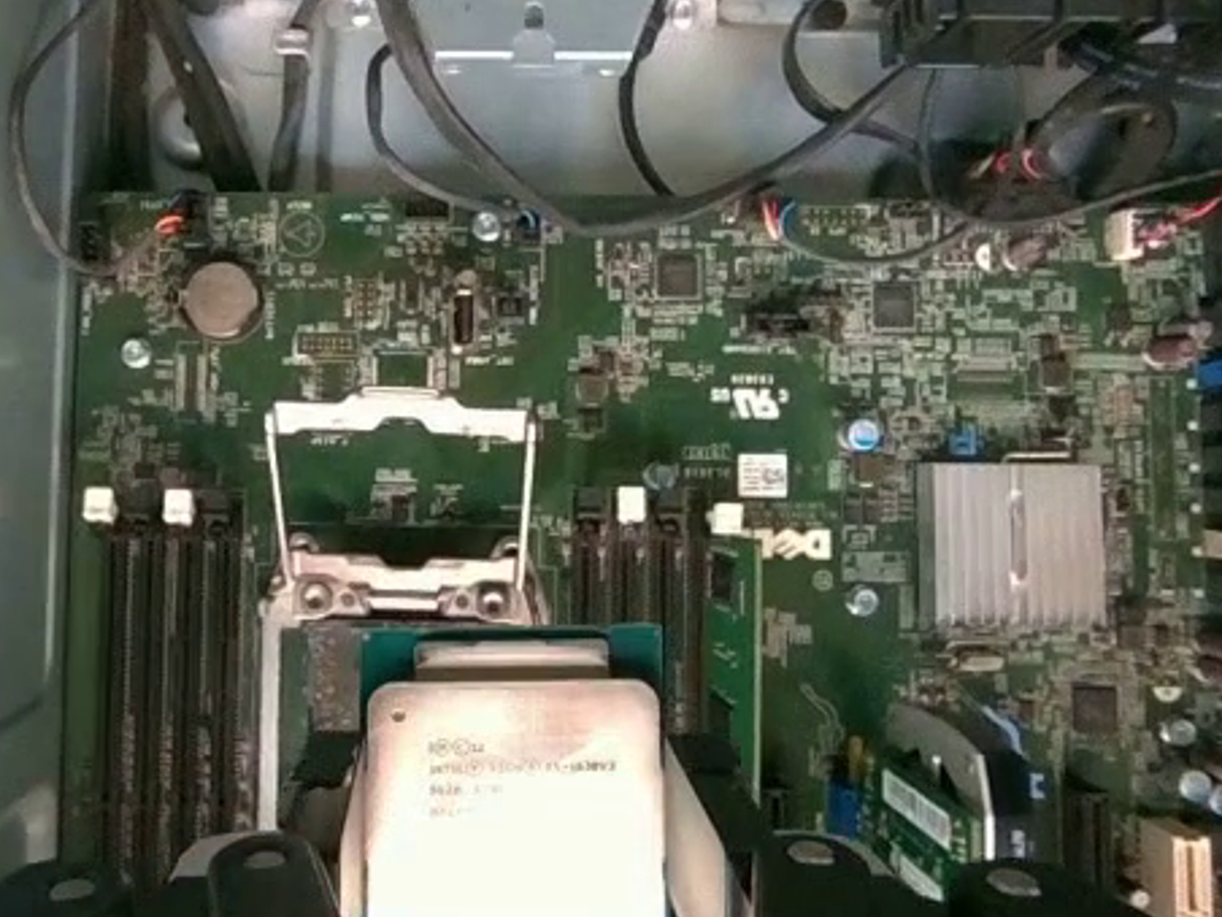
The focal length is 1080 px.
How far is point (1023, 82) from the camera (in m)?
0.277
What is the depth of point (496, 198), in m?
0.292
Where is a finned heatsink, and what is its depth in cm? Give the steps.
Pixel: (1007, 547)
Edges: (921, 549), (1105, 545)
Size in pixels = sqrt((1105 - 921)^2 + (549 - 545)^2) = 184 px
Physical size: about 4.7 cm
Distance from the camera = focal length * physical size / size in pixels = 1080 * 4.7 / 184 = 27.6 cm
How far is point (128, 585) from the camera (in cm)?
28.4
